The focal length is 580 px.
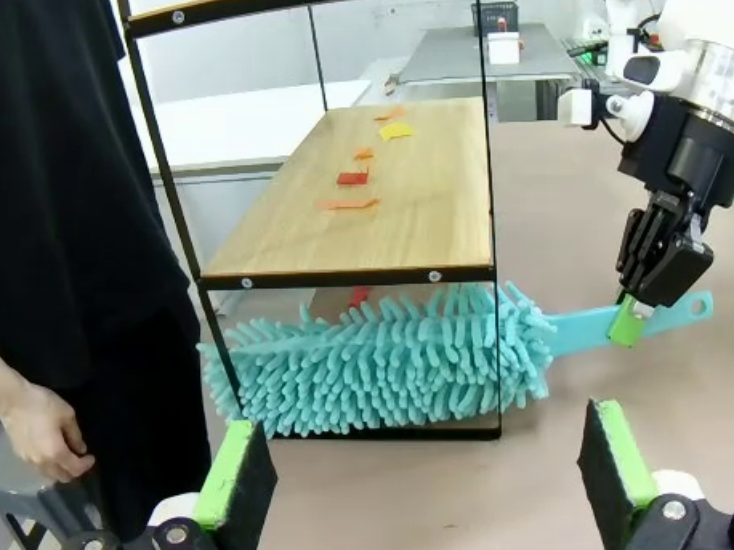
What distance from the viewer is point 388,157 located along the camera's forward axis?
0.53 metres

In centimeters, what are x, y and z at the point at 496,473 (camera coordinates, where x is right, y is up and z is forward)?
(9.5, -14.8, 40.8)

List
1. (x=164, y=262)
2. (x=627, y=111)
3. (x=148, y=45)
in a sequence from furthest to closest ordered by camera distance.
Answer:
(x=148, y=45), (x=164, y=262), (x=627, y=111)

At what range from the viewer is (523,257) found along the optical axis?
65.7 cm

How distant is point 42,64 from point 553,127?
0.86 meters

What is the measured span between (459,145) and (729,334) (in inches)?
12.84

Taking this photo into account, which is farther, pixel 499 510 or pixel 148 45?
pixel 148 45

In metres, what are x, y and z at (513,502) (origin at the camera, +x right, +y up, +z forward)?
(0.103, -0.162, 0.382)

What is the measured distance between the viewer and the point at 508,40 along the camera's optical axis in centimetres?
189.9

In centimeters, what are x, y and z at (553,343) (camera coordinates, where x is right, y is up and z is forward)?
(14.2, -5.3, 42.7)

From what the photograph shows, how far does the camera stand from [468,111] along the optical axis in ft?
2.05

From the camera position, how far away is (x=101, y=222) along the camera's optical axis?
2.038 ft

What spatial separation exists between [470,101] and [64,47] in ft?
1.56

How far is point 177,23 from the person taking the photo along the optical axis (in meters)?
0.30

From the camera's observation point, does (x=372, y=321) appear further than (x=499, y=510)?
Yes

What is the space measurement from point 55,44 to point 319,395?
46.1 centimetres

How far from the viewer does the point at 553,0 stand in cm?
298.2

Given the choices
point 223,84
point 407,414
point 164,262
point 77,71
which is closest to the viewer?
point 407,414

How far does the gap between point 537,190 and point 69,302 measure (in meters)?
0.63

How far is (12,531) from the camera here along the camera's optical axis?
1073 millimetres

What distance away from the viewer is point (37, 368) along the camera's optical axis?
0.55m

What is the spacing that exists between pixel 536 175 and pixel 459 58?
4.619 ft

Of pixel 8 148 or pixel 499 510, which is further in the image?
pixel 8 148
